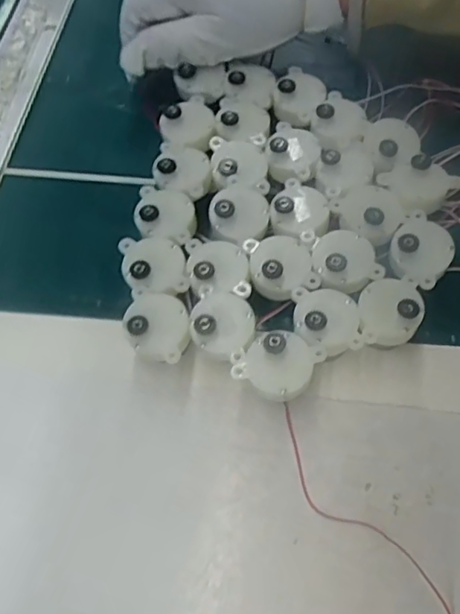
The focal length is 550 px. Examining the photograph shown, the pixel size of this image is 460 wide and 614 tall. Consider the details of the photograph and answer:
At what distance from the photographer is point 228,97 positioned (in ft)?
1.147

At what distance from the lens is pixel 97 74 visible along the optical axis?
0.404 metres

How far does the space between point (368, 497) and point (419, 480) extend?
2.5cm

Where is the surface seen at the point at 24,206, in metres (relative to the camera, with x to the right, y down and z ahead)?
(-0.122, -0.058, 0.355)

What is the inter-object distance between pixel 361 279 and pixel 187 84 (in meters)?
0.172

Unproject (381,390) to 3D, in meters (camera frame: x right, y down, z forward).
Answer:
(0.077, 0.043, 0.272)

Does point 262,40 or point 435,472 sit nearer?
point 435,472

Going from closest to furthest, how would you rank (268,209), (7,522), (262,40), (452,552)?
(452,552) < (7,522) < (268,209) < (262,40)

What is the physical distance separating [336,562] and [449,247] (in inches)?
6.60

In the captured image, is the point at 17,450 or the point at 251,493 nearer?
the point at 251,493

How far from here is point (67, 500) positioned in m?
0.268

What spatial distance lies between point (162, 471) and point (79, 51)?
30.5 centimetres

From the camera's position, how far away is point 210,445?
0.269 metres

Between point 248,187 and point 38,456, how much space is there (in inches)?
7.03

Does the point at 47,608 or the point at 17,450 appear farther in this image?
the point at 17,450

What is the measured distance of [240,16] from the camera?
339 mm

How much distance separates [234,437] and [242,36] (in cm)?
23.4

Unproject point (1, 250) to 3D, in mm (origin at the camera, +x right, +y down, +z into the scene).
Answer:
(-132, -31, 341)

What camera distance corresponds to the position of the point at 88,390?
29.4 cm

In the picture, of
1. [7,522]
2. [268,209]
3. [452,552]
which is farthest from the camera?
[268,209]

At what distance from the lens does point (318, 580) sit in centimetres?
23.1

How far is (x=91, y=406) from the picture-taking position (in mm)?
289

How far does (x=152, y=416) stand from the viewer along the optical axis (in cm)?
28.3
